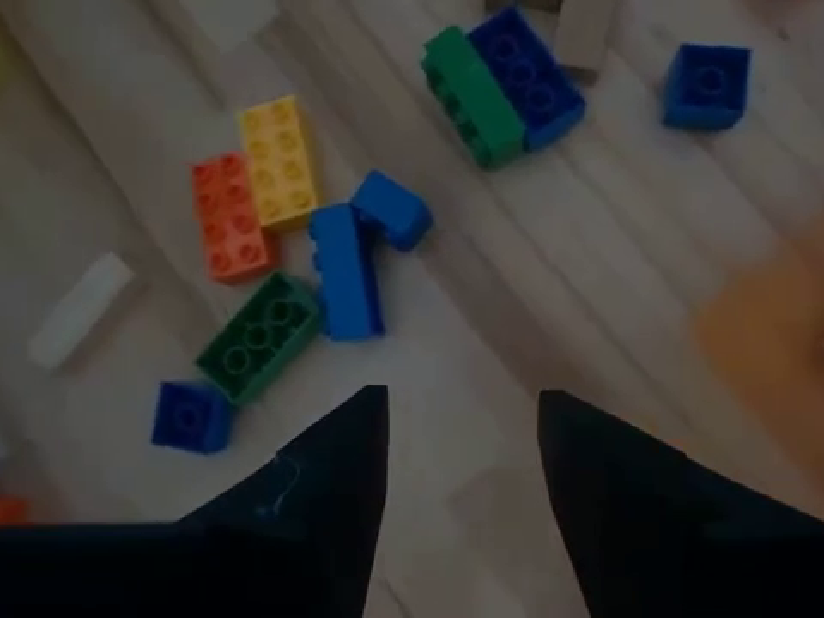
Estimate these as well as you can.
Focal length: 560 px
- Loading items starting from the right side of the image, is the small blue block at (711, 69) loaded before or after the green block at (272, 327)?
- Before.
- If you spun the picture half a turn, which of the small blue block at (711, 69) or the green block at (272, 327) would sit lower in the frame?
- The small blue block.
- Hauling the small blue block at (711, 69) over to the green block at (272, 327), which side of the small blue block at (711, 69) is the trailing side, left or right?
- Right.
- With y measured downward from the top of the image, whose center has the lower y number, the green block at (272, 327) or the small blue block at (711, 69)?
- The small blue block.
